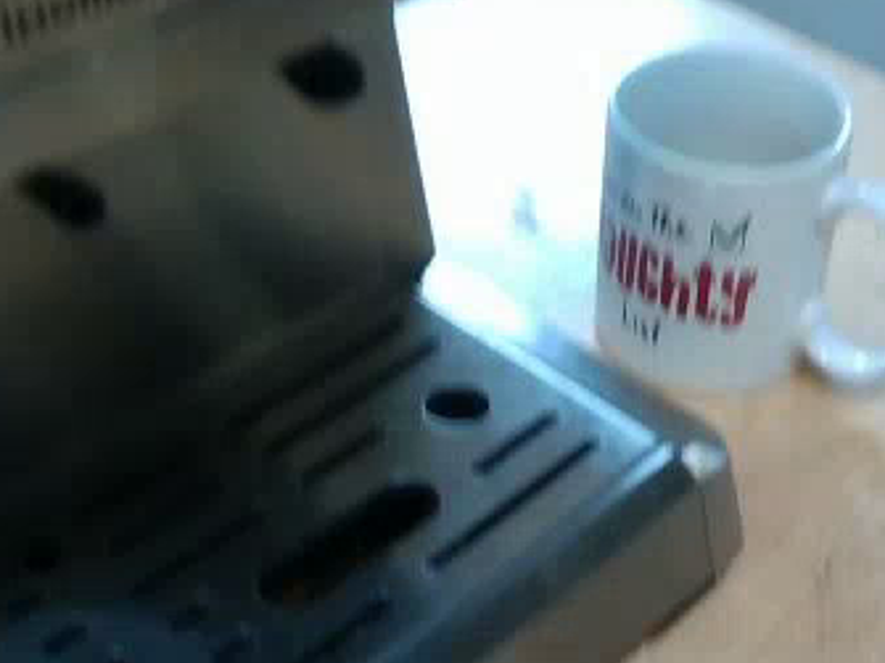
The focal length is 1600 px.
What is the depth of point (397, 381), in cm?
46.1
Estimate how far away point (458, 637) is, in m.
0.398
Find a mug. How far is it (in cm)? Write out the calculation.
Pixel: (730, 217)
Edge pixels: (768, 380), (774, 47)
Apparent size = sqrt((774 - 768)**2 + (380 - 47)**2) = 333 px
Real size ~ 11.3 cm
Distance from the camera = focal length * real size / apparent size = 1600 * 11.3 / 333 = 54.3 cm
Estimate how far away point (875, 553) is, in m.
0.508
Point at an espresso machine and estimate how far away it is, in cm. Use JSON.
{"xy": [162, 416], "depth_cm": 44.2}
